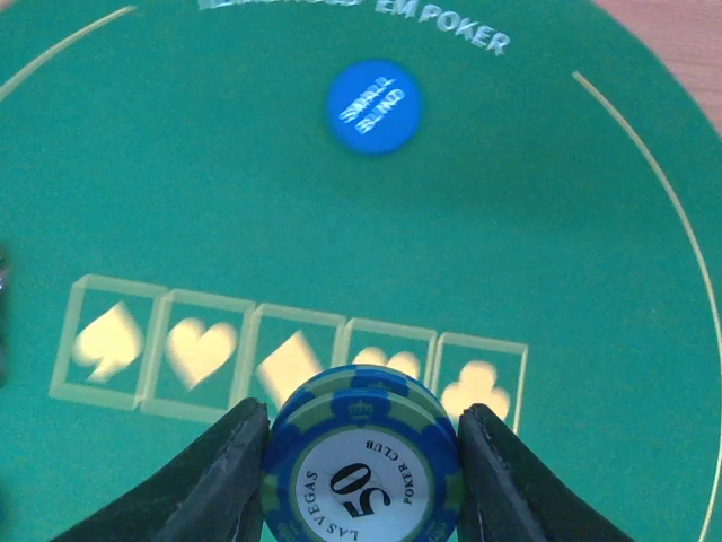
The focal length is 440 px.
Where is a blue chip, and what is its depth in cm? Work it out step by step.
Position in the image: (362, 465)
Edges: (263, 465), (459, 465)
Apparent span = 459 - 263 = 196 px
Physical span ≈ 3.8 cm
Distance = focal length · physical span / apparent span = 440 · 3.8 / 196 = 8.5 cm
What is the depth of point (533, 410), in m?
0.21
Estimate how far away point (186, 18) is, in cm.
23.0
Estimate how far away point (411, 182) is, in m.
0.22
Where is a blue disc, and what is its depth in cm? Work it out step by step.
Position in the image: (375, 98)
Edges: (326, 107), (421, 107)
Apparent span = 421 - 326 = 95 px
Physical span ≈ 4.8 cm
Distance = focal length · physical span / apparent span = 440 · 4.8 / 95 = 22.2 cm
